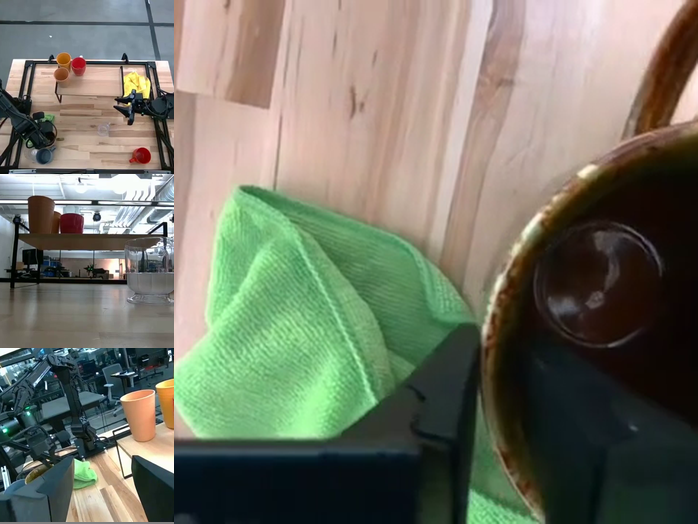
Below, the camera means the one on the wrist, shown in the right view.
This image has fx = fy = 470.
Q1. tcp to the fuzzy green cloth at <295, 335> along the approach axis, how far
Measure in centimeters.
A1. 7

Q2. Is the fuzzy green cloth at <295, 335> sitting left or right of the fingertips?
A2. left

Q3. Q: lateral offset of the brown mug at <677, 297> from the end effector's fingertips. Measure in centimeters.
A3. 6 right

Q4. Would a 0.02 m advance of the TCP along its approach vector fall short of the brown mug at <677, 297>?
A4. yes

